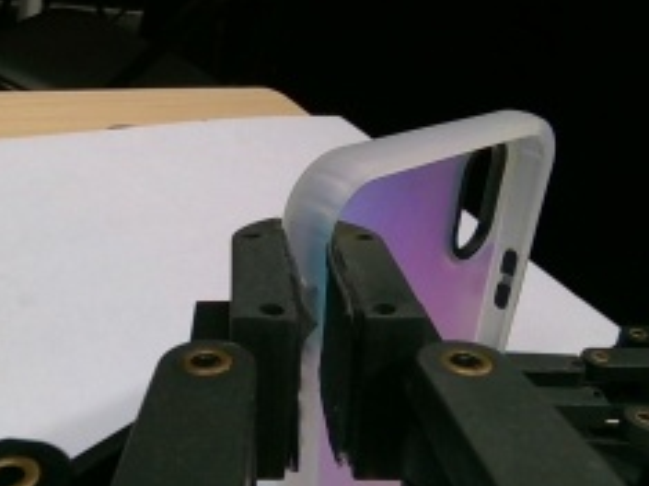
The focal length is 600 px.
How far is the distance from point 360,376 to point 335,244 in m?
0.029

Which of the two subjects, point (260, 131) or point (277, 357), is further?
point (260, 131)

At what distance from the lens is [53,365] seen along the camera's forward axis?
266mm

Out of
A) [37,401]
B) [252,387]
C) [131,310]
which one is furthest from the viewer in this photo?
[131,310]

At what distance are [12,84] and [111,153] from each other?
1.848ft

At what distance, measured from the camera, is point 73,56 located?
38.64 inches

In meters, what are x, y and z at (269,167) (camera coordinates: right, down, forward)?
(-0.047, -0.063, 0.502)

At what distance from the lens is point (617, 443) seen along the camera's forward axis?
0.508 feet

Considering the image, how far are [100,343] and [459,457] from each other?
0.259m

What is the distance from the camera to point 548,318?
0.494 meters

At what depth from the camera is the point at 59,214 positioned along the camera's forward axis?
350 mm

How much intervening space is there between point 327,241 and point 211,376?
0.142ft

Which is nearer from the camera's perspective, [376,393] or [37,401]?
[376,393]

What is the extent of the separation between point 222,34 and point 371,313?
4.243 ft

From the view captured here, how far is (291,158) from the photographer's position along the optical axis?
530 millimetres

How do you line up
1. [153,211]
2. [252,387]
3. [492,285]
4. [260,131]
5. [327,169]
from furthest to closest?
[260,131], [153,211], [492,285], [327,169], [252,387]

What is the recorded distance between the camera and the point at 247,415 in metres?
0.064

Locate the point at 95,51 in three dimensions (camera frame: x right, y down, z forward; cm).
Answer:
(-40.4, -33.8, 103.5)

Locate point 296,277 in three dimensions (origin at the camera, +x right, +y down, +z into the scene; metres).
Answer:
(-0.005, 0.006, 0.104)

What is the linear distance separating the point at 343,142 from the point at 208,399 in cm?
54.6

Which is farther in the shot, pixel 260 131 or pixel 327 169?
pixel 260 131

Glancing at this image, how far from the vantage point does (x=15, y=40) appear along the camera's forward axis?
945 mm

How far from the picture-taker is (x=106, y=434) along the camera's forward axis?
0.250 m
